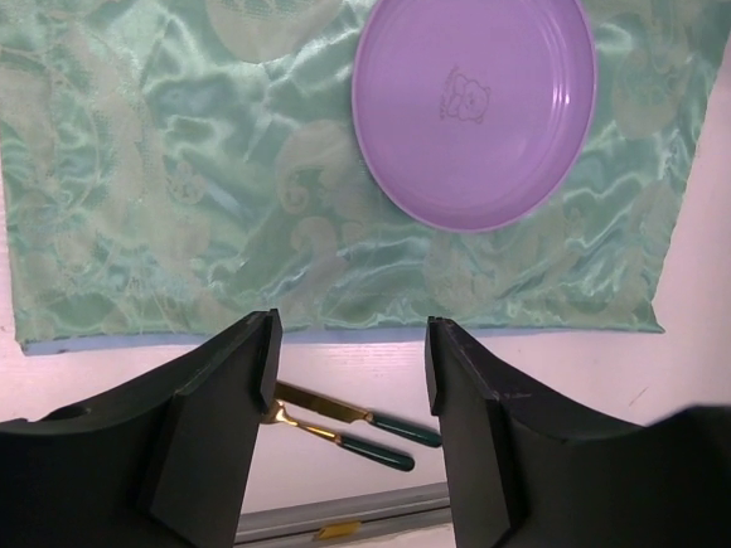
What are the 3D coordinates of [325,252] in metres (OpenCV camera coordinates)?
(-0.029, -0.016, 0.359)

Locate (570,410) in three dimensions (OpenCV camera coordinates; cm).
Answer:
(3.2, 2.1, 7.8)

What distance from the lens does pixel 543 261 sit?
43.1cm

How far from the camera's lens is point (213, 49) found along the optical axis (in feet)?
0.996

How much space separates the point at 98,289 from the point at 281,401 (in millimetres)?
159

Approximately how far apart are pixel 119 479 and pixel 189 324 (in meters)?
0.295

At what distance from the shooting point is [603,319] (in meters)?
0.471

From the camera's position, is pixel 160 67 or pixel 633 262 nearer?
pixel 160 67

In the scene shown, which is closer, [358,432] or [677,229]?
[358,432]

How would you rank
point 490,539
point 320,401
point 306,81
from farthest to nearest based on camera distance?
1. point 320,401
2. point 306,81
3. point 490,539

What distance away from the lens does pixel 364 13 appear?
0.325 m

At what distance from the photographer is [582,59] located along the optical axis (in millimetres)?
375

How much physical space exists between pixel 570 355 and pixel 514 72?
27.5 cm

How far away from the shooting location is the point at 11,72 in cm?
27.4

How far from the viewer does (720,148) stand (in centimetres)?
47.3

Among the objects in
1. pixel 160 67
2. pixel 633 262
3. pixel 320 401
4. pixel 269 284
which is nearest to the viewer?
pixel 160 67

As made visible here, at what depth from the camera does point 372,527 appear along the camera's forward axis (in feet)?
1.530

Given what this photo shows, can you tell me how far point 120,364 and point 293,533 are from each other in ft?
0.722

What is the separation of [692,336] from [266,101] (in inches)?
20.21

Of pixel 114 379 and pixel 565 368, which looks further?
pixel 565 368

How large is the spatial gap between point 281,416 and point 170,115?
238 mm

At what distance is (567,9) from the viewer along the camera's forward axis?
36.0 cm

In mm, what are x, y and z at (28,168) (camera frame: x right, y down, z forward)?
(-199, -62, 290)
